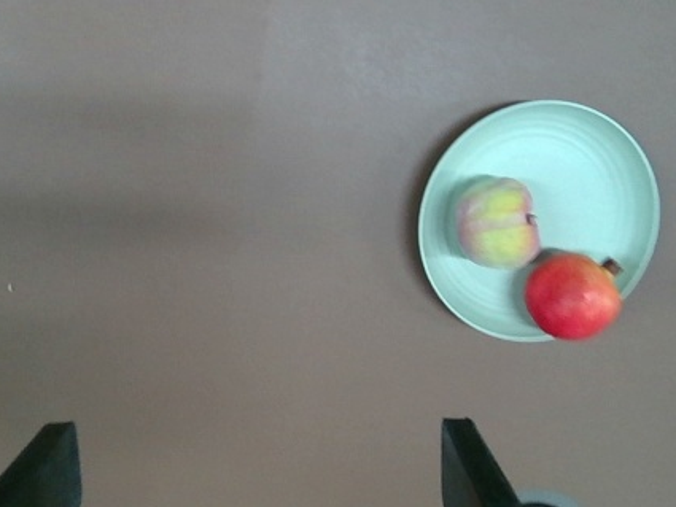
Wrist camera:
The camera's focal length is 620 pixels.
What's the red fruit at (x=571, y=294)'s width?
7.8 centimetres.
